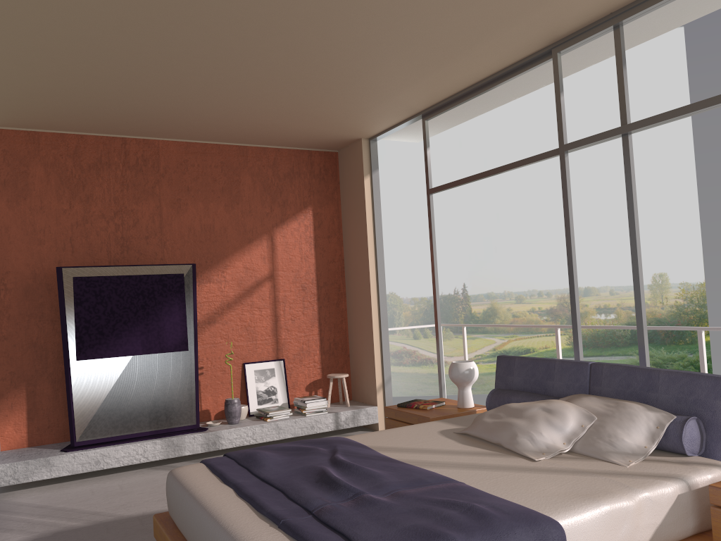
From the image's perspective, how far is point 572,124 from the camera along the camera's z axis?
22683 mm

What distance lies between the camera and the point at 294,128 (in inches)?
246

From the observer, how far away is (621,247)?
2222 cm

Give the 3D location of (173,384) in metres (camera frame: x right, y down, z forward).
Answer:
(-1.73, 1.05, 5.77)

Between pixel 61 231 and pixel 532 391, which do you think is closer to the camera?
pixel 532 391

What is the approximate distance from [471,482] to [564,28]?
10.1 ft

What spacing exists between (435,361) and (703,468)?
20.7m

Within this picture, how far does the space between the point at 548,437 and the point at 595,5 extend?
2.65 m

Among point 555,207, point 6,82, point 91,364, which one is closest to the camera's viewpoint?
point 6,82

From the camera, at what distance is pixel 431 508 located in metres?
2.38

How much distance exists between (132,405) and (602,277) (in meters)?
19.9

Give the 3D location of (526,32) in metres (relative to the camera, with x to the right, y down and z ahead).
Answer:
(1.12, -1.62, 4.23)

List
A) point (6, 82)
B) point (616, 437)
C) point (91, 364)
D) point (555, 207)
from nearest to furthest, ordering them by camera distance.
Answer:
point (616, 437)
point (6, 82)
point (91, 364)
point (555, 207)

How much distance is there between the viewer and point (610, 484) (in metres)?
2.66

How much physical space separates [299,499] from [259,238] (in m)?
4.42

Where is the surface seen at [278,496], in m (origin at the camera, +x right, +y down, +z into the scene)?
(-0.36, 0.98, 2.71)

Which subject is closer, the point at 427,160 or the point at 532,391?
the point at 532,391

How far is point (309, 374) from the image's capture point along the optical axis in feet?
22.7

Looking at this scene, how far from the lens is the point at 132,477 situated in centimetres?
537

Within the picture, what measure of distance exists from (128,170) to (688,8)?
16.2 feet

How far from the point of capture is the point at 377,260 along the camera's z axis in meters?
6.73

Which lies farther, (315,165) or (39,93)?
(315,165)

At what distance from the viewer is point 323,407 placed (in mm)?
6388
